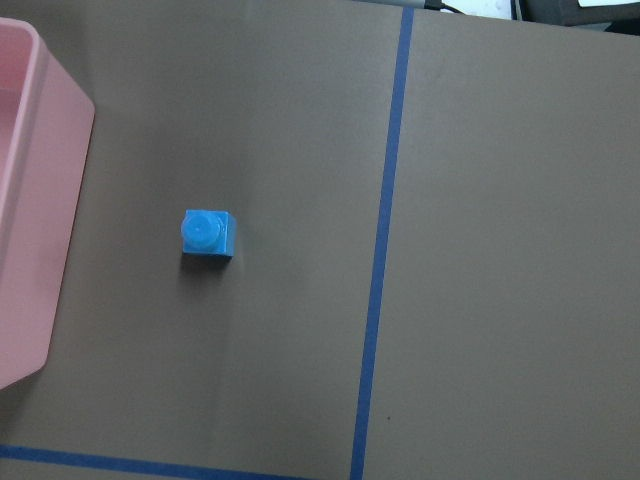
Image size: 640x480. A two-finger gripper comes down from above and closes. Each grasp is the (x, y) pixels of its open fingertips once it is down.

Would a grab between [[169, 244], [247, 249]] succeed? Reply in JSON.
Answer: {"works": true}

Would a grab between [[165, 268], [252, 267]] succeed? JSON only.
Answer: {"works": false, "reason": "slips"}

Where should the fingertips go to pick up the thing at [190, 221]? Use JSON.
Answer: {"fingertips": [[174, 232], [243, 235]]}

